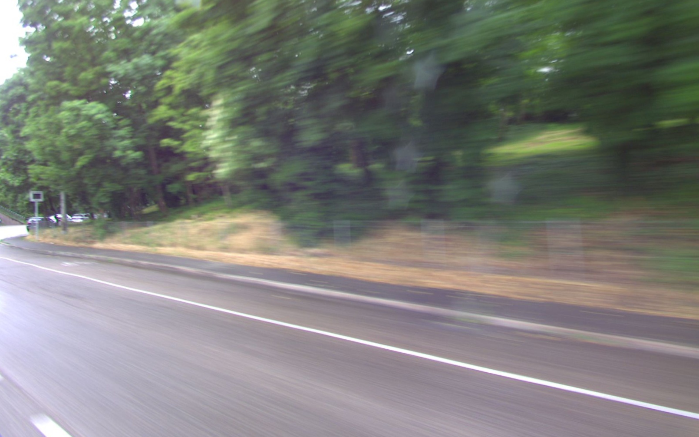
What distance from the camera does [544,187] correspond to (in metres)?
11.2

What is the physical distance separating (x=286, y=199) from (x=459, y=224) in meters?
4.97

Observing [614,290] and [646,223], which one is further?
[646,223]

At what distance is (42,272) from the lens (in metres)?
12.3

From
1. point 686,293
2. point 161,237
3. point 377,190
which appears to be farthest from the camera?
point 161,237

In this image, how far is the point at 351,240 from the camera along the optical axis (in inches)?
450

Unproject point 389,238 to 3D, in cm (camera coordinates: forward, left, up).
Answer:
(1101, -98, -48)

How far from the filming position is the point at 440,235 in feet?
34.1

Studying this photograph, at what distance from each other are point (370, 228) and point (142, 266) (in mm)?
7592

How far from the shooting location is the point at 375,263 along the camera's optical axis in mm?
10178

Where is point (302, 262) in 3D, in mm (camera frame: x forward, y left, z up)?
(11496, 1270, -1139)

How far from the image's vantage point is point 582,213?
9264mm

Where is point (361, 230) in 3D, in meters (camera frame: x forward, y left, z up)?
(11.35, -0.30, -0.30)

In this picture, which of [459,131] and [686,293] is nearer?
[686,293]

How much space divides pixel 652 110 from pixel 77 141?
2037 centimetres

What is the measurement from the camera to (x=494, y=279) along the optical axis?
841 centimetres

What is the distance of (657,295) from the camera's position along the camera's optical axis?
6887mm

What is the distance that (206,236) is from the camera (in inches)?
617

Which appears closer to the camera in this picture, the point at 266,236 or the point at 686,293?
the point at 686,293

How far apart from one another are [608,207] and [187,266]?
1076cm

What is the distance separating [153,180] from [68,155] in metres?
4.92

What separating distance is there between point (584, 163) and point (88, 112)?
18038 millimetres

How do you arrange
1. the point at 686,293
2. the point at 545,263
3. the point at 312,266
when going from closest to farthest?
the point at 686,293 < the point at 545,263 < the point at 312,266
